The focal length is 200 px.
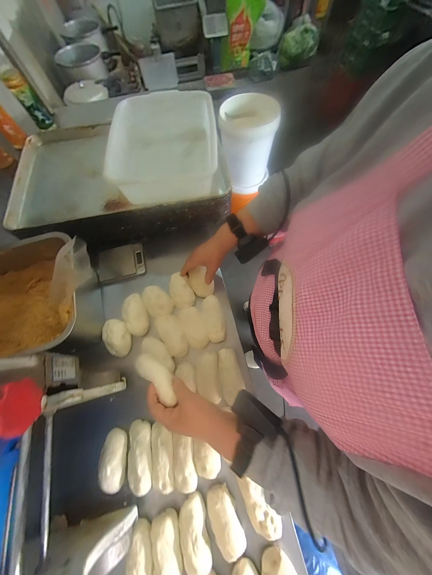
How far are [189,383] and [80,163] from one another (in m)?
0.724

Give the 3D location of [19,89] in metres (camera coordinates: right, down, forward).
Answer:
(-0.691, -0.699, 0.690)

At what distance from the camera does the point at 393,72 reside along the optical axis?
0.639 feet

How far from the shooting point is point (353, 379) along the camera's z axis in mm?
170

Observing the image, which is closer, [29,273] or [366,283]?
[366,283]

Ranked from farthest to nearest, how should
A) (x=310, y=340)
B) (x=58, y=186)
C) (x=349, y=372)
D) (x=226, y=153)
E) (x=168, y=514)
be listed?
(x=226, y=153) > (x=58, y=186) > (x=168, y=514) > (x=310, y=340) > (x=349, y=372)

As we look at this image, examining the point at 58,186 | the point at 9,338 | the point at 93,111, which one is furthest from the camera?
the point at 93,111

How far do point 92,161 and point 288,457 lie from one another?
0.876m

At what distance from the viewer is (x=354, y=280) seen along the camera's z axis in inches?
7.27

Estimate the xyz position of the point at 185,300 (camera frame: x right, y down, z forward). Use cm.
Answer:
(-8.0, 3.4, 50.5)

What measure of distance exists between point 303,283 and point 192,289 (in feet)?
1.106

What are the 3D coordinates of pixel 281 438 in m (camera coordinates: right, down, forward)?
(0.091, 0.209, 0.270)

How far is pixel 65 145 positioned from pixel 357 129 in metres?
0.843

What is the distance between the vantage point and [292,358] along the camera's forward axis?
0.755ft

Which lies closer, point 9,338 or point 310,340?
point 310,340

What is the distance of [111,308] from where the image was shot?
1.990ft

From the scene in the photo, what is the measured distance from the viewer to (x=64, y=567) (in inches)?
10.44

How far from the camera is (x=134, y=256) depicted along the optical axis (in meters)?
0.541

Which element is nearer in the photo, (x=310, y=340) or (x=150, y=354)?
(x=310, y=340)

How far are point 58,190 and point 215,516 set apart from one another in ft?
2.734

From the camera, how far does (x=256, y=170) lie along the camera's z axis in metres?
1.371

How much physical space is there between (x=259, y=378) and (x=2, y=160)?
151.7 centimetres

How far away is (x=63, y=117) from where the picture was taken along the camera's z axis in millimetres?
830
